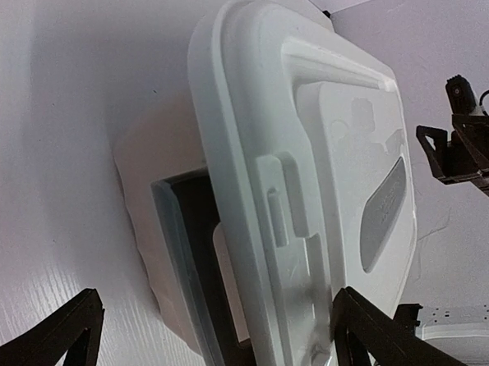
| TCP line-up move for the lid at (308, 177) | Right by 2.6 cm, up by 5.1 cm. |
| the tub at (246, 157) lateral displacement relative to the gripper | Right by 0.7 cm. |
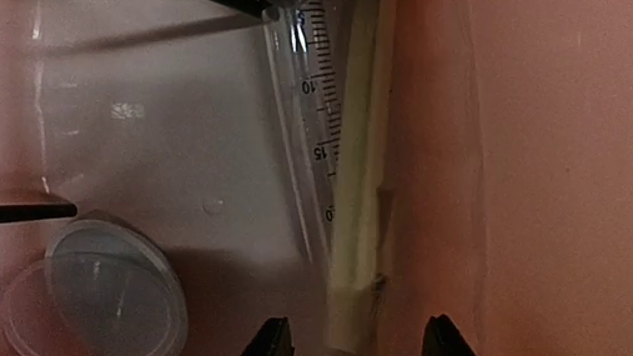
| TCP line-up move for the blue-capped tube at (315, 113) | Left by 1.3 cm, up by 3.4 cm. |
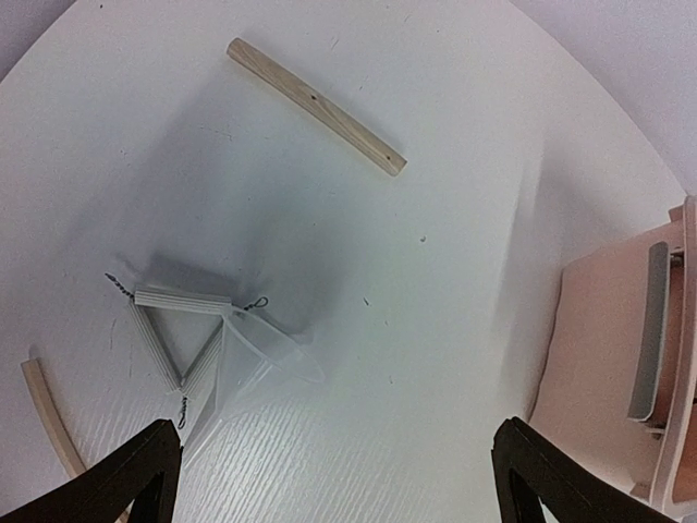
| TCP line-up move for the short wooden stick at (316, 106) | Left by 1.5 cm, up by 7.7 cm. |
